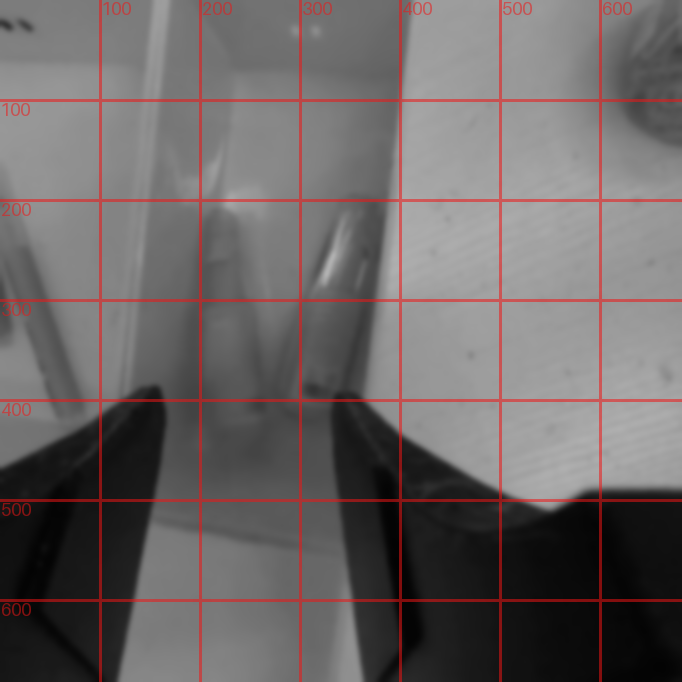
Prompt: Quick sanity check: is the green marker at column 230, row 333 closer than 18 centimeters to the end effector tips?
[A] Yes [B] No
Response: A

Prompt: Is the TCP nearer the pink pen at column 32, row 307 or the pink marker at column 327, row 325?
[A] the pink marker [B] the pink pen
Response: A

